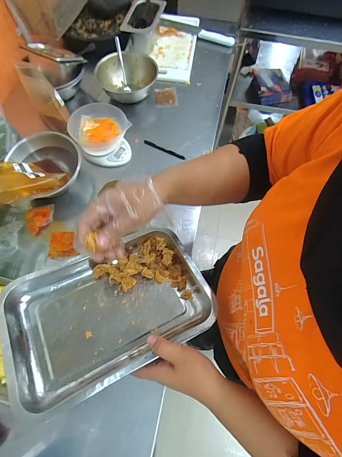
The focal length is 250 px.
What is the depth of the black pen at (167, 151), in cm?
76.3
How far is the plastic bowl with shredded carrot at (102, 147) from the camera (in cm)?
73.4
